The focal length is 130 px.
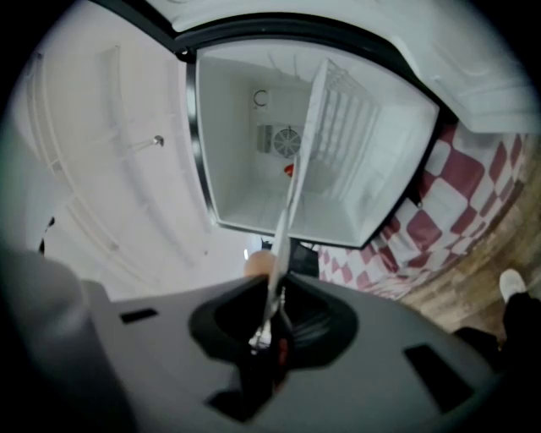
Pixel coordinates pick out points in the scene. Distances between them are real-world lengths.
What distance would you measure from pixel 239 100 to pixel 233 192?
0.25 meters

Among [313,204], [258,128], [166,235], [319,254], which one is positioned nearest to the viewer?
[258,128]

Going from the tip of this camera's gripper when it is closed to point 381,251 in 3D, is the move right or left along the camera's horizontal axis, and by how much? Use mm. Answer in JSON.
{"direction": "right", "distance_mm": 289}

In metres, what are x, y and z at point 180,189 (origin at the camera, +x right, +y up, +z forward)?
(-2.375, 0.635, 2.811)

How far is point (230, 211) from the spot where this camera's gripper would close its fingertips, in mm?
276

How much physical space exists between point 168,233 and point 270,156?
3488mm

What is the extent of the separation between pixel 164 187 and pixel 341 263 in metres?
3.41

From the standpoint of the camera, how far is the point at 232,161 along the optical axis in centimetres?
31.5

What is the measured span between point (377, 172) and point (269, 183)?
0.34 m

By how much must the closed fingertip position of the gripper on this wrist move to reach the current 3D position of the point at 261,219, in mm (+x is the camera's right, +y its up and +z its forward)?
(-25, 38, 238)

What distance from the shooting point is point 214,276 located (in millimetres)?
3435

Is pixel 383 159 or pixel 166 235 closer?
pixel 383 159

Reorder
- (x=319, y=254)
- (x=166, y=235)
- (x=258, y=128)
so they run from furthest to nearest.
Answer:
(x=166, y=235) > (x=319, y=254) > (x=258, y=128)

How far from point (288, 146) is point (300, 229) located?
0.25 metres

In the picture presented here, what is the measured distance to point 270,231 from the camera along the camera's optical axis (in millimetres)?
322

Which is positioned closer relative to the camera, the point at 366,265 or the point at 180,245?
the point at 366,265

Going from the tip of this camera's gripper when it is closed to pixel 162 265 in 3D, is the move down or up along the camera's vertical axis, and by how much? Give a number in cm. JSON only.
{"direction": "down", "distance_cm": 126.1}

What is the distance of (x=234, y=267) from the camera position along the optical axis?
3591 millimetres

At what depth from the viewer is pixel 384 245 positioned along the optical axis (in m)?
0.27

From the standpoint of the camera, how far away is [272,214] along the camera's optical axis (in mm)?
361

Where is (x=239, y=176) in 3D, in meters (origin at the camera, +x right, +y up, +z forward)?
(-0.105, 0.117, 0.382)

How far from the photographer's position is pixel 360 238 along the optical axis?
31.2 centimetres

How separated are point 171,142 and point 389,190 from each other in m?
3.58

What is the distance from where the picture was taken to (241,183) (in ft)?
1.34

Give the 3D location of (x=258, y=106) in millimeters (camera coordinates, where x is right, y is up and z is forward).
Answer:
(-42, 303, 297)

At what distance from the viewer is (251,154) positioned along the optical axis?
396 mm

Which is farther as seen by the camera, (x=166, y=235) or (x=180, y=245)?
(x=180, y=245)
